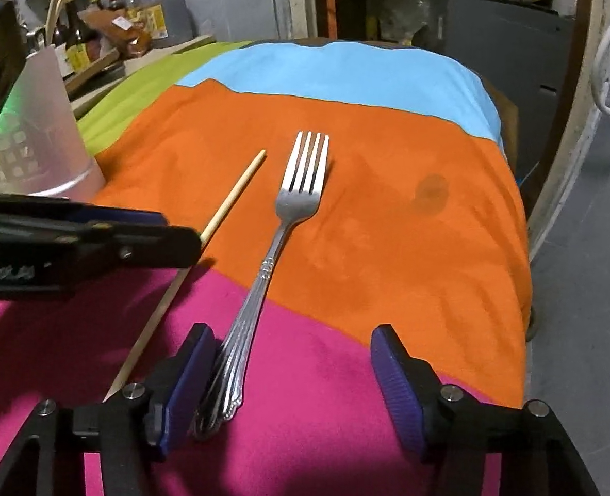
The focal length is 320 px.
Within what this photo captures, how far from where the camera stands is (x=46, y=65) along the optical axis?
13.7 cm

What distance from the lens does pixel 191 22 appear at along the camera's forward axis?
64.6cm

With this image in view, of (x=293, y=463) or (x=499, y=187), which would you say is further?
(x=499, y=187)

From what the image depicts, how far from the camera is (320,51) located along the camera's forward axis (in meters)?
0.34

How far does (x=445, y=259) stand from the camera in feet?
0.48

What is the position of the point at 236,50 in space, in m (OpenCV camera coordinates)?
(-0.097, -0.291, 0.394)

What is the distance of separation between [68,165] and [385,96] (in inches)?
10.83

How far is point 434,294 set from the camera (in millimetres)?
132

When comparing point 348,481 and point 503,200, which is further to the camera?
point 503,200

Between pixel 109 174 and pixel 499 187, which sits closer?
pixel 499 187

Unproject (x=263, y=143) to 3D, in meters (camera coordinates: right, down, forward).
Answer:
(-0.030, -0.078, 0.227)

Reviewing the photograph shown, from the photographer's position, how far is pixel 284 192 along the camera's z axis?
0.595 feet

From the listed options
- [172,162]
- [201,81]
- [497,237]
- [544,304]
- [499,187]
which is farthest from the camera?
[544,304]

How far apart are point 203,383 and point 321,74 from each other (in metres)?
0.31

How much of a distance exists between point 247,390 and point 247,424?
0.01m

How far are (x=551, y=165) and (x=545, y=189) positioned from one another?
0.248 feet

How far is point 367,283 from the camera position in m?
0.14

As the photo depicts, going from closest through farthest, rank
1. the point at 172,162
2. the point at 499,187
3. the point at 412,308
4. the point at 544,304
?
1. the point at 412,308
2. the point at 499,187
3. the point at 172,162
4. the point at 544,304

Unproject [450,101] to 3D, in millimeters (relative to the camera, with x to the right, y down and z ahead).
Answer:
(132, -130, 242)

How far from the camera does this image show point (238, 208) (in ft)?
0.60

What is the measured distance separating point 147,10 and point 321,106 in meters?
0.69

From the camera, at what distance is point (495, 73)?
0.78 m

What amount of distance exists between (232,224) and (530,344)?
101.5 centimetres
